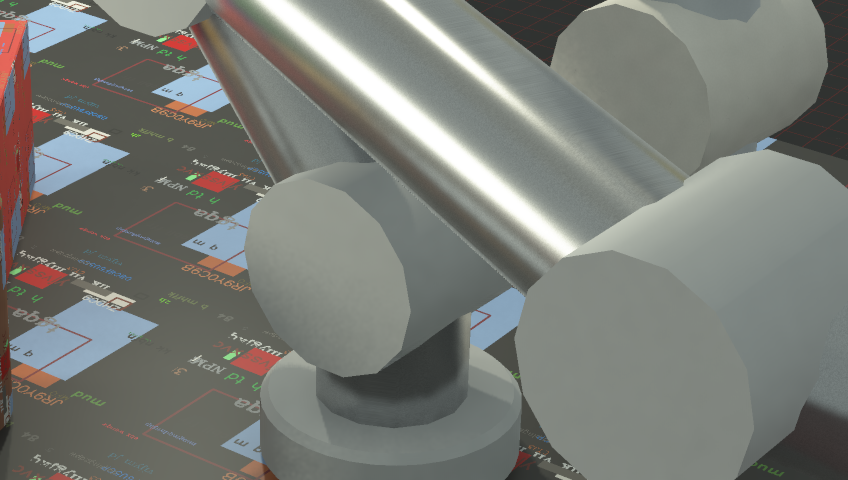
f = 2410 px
Query: How far is the surface at (46, 378) from me, looking through this camera (centimetres)? A rough figure will do. Reply in plain English.
Result: It's roughly 123 centimeters from the lens.
Query: What is the Euclidean distance between the surface at (395, 344) and the surface at (2, 119) (centimetres)? A rough figure will do. Reply in plain English.
Result: Just about 32 centimeters.
Query: If I'm looking through this camera, how far away is the surface at (817, 168) (centimetres)? A rough figure will do. Reply in plain English.
Result: Around 87 centimeters.
Query: the depth at the surface at (356, 366) (centimetres)? A rough figure will do. Reply in plain English.
Result: 109 centimeters.
Query: Give me the range from the camera to the surface at (788, 119). [centimetres] A rough figure will do. Reply in plain English.
Result: Around 119 centimeters.
Query: Can you tell me whether the surface at (2, 119) or the surface at (361, 180) is closer to the camera? Reply in plain English.
Result: The surface at (361, 180), by the look of it.
Query: Camera distance of the surface at (395, 344) (centimetres)? A rough figure will do. Reply in plain English.
Result: Its depth is about 107 centimeters.
Query: Kindly provide the distance between the surface at (356, 366) and the surface at (46, 378). [centimetres] A rough figure will do. Reply in plain English.
Result: The distance is about 21 centimeters.
